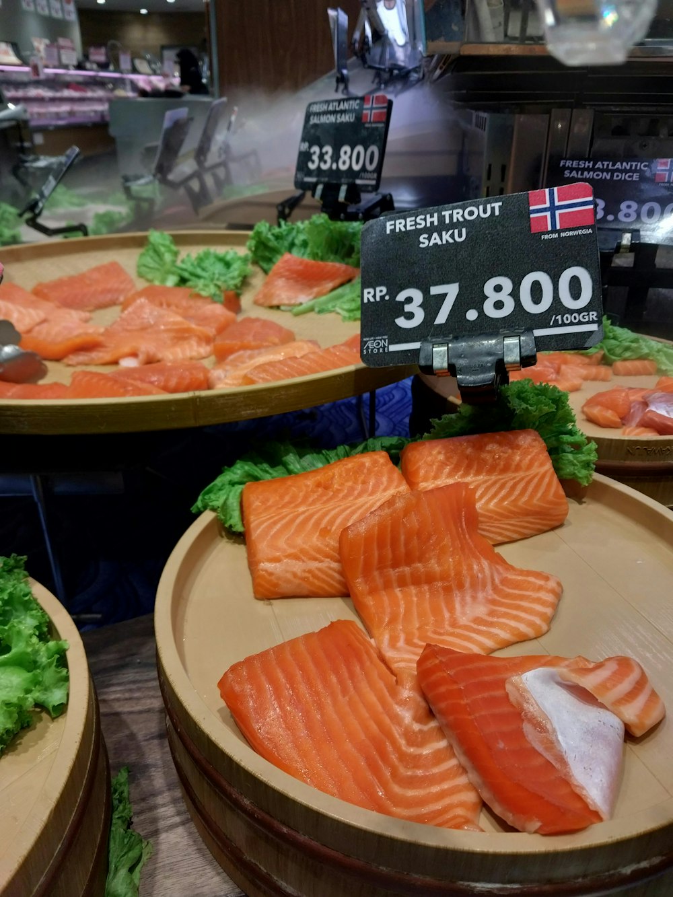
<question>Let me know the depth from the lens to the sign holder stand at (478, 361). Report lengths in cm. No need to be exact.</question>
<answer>42</answer>
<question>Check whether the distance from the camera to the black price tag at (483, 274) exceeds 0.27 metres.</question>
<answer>Yes</answer>
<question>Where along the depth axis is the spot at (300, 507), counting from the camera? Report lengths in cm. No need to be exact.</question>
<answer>42</answer>
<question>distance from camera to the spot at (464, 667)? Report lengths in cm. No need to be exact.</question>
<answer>33</answer>
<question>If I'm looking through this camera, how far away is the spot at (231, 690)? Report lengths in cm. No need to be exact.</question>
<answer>33</answer>
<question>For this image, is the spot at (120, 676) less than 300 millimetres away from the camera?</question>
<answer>No</answer>
